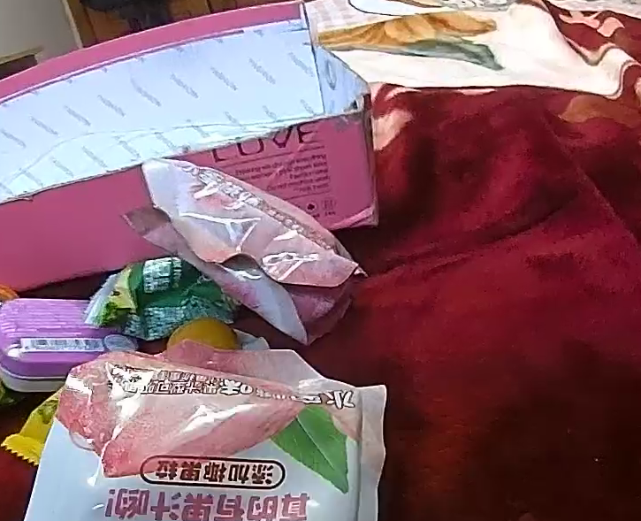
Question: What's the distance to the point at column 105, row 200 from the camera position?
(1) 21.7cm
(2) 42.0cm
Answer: (1) 21.7cm

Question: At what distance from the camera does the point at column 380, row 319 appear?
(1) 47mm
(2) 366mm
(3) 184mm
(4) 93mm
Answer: (3) 184mm

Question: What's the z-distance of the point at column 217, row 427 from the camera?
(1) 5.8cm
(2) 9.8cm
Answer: (2) 9.8cm

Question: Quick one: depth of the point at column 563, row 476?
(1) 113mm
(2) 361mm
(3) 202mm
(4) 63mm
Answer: (1) 113mm

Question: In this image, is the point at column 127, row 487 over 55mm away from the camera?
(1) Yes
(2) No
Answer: (1) Yes

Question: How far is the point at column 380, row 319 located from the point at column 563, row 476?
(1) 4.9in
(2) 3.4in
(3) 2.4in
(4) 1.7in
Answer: (2) 3.4in

